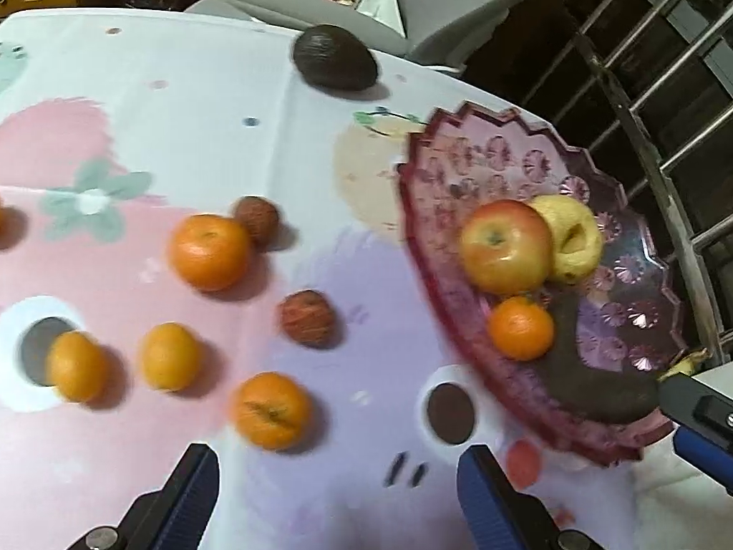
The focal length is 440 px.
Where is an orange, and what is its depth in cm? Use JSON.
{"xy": [273, 410], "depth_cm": 20.8}
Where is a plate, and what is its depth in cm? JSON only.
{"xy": [478, 157], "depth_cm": 30.8}
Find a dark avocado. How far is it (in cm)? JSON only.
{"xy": [333, 58], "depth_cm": 31.2}
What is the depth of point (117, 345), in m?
0.226
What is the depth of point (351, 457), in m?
0.244
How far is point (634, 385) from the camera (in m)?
0.220
